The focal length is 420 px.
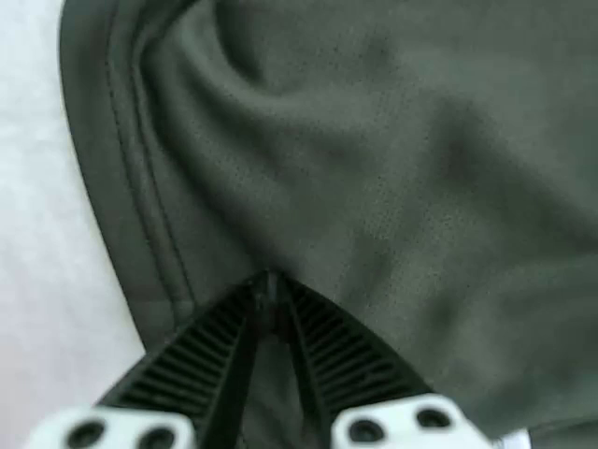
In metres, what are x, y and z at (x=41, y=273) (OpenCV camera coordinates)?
(-0.087, 0.017, 0.144)

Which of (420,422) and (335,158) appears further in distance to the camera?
(335,158)

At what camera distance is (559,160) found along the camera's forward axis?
11.8cm

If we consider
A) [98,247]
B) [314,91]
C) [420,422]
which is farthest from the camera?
[98,247]

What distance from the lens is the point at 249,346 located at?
0.11m

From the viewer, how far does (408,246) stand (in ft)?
0.41

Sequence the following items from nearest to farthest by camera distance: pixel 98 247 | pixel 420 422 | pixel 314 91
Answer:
pixel 420 422, pixel 314 91, pixel 98 247

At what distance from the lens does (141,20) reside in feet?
0.39

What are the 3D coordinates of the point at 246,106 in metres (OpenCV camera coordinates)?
(-0.015, -0.032, 0.116)

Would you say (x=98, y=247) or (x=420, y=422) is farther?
(x=98, y=247)

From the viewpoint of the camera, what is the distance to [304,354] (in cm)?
9.3

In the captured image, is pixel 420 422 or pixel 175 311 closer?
pixel 420 422

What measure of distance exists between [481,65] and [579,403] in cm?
10.6

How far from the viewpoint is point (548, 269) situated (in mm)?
126

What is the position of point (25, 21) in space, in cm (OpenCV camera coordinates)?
(-8.4, -6.2, 12.8)

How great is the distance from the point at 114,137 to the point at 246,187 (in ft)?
0.14

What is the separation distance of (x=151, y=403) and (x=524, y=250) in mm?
108

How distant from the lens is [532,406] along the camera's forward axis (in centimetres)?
13.0

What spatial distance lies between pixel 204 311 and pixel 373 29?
8.7 cm

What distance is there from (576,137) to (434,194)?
0.04m

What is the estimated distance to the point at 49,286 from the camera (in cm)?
14.4

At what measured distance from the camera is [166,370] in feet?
0.29

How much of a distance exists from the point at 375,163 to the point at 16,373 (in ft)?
0.48
